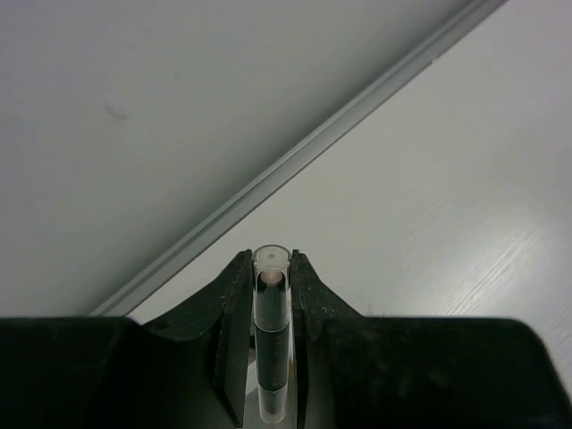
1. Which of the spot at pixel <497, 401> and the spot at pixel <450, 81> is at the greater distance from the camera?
the spot at pixel <450, 81>
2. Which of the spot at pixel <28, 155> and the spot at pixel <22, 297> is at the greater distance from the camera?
the spot at pixel <22, 297>
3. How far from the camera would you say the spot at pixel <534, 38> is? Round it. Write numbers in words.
fifty-four centimetres
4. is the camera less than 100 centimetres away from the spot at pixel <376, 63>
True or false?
true
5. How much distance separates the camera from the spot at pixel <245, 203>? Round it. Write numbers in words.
fifty-four centimetres
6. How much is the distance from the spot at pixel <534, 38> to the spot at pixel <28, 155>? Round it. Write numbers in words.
seventy-one centimetres
